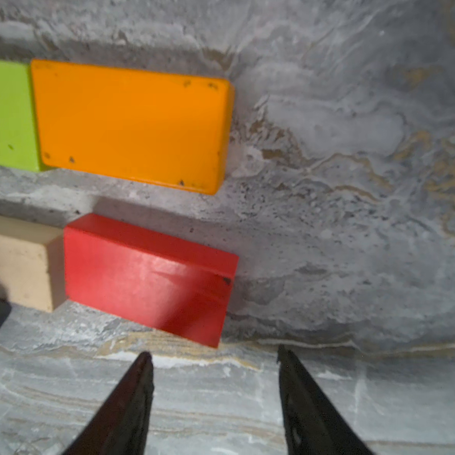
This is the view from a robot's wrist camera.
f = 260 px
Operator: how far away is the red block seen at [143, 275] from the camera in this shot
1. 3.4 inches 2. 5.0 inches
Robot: 1. 3.4 inches
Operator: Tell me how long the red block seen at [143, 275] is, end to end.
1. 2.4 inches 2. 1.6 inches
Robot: 1. 2.4 inches
